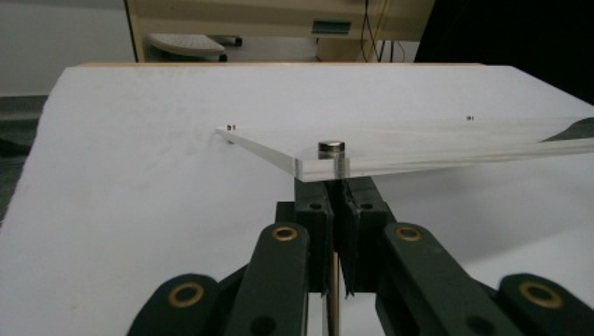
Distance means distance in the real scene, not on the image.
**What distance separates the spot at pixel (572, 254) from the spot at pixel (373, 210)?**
10.7 inches.

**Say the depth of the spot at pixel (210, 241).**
8.0 inches.

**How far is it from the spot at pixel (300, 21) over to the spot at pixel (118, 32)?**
30.4 inches.

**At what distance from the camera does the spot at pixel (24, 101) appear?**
48.4 inches.

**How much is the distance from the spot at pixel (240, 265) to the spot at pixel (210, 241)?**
1.1 inches.

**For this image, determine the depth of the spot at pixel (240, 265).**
7.6 inches.

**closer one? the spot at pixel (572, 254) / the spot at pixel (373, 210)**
The spot at pixel (373, 210).

